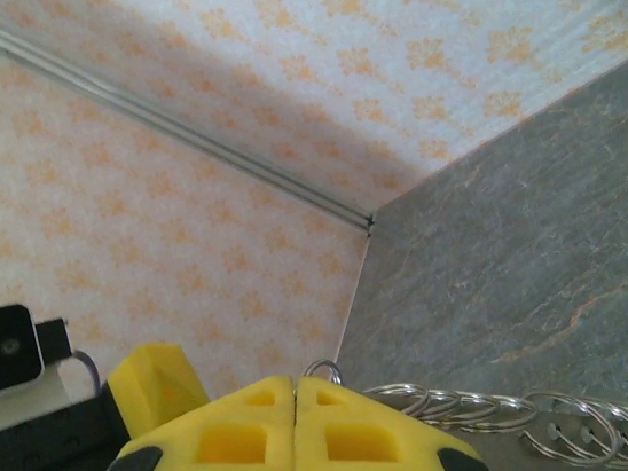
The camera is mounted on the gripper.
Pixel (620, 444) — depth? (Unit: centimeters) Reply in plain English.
Pixel (620, 444) sits 29.4 cm from the camera.

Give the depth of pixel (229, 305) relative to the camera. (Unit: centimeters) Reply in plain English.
The camera is separated from pixel (229, 305) by 82.5 cm.

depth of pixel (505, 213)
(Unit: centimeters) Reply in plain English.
From the lens, pixel (505, 213) is about 54.3 cm away.

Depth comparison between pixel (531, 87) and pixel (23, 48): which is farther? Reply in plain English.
Between pixel (531, 87) and pixel (23, 48), the object deeper in the scene is pixel (23, 48).

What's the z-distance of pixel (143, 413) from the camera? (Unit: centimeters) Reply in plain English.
From the lens, pixel (143, 413) is about 16.9 cm away.

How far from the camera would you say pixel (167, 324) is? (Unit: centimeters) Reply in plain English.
Pixel (167, 324) is at a depth of 77.3 cm.

